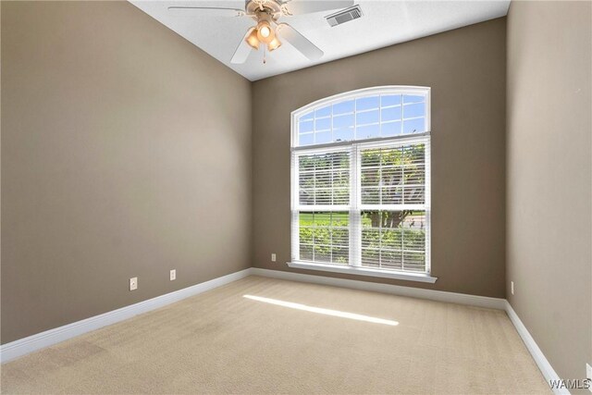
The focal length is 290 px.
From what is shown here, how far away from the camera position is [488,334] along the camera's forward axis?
247cm

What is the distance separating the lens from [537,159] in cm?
204

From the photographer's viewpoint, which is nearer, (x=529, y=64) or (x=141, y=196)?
(x=529, y=64)

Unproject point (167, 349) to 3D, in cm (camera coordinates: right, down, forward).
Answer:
(-101, 120, 225)

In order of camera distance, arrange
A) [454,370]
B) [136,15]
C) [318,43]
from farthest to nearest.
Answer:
[318,43] > [136,15] > [454,370]

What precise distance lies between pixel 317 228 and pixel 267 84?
7.94 feet

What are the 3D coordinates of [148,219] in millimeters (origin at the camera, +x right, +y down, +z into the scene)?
(-1601, 241, 3102)

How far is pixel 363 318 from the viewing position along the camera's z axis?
2.85 metres

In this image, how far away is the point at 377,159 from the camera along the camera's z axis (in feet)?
12.5

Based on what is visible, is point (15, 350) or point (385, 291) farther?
point (385, 291)

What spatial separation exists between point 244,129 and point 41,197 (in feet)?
9.24

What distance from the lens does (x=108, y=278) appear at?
2.72 metres

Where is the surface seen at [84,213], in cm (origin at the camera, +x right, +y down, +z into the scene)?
(-188, 14, 254)

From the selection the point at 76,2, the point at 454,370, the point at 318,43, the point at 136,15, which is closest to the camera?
the point at 454,370

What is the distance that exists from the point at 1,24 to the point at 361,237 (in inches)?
157

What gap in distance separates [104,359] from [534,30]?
13.2 ft

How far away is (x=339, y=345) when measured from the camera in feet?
7.57

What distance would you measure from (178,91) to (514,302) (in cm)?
422

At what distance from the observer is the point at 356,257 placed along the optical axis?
393 cm

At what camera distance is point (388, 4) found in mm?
2885

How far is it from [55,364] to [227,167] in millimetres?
2798

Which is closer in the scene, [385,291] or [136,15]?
[136,15]

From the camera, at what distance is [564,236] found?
1.60 meters
